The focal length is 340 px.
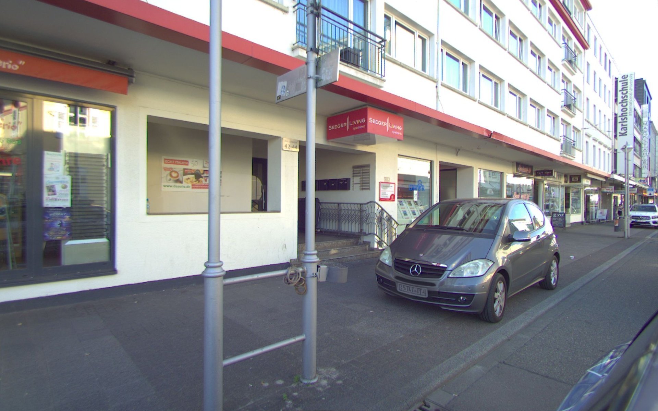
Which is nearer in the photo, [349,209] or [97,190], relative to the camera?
[97,190]

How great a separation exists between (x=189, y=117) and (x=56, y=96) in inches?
69.5

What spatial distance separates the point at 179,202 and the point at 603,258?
1106 cm

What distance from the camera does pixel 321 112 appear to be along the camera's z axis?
2.76m

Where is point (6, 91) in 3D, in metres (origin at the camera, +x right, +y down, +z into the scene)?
(-3.99, -1.33, 4.27)

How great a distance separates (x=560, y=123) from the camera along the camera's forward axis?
21181 millimetres

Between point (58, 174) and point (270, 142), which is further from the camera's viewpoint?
point (270, 142)

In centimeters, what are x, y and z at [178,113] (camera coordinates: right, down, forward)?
(-241, -140, 559)

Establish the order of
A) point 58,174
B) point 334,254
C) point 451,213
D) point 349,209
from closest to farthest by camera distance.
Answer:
point 58,174 → point 451,213 → point 334,254 → point 349,209

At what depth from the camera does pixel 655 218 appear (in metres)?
22.8

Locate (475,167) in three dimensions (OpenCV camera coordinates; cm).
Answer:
(579, -125, 1309)

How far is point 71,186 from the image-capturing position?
4.81 metres

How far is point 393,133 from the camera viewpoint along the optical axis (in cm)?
728

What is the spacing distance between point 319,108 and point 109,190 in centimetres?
398

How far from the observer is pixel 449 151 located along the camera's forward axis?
38.4 feet

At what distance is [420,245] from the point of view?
189 inches

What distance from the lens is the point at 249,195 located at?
8.77 meters

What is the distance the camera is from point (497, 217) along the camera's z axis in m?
5.05

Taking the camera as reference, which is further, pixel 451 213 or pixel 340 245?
pixel 340 245

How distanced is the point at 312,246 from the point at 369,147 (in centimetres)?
287

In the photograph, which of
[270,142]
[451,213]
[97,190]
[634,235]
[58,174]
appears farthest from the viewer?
[634,235]

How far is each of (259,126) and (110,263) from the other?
3.37 metres

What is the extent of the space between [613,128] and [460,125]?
35.3 metres
